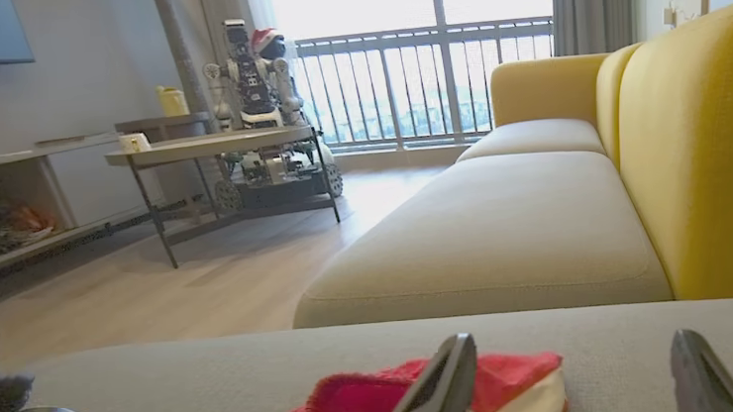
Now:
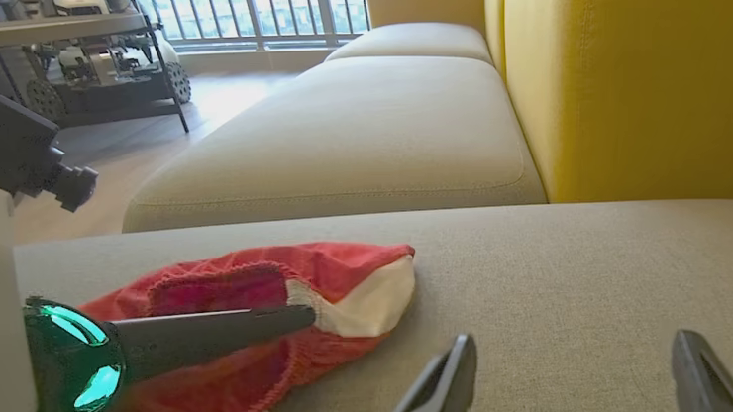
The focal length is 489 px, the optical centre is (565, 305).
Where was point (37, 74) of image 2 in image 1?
[223, 176]
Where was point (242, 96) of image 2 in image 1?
[383, 189]
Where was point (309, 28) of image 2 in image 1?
[441, 128]
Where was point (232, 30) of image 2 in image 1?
[377, 133]
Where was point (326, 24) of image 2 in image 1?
[455, 124]
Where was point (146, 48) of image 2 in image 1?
[309, 151]
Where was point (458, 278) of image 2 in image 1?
[607, 390]
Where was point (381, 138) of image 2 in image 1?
[515, 235]
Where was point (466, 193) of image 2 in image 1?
[593, 287]
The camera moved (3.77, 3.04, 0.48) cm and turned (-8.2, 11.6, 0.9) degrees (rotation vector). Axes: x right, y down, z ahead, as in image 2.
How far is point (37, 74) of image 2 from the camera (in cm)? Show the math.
In image 1: (223, 176)
Lens distortion: too large to triangulate
Estimated depth ~ 218.6 cm
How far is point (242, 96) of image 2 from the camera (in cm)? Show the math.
In image 1: (383, 189)
Lens distortion: small
With the camera's turn undone = (383, 189) rotated by (8.2, -11.6, -0.9) degrees = (243, 99)
Disparity in y = 99 - 96 = 3 px, too small to triangulate
Estimated depth ~ 274.5 cm
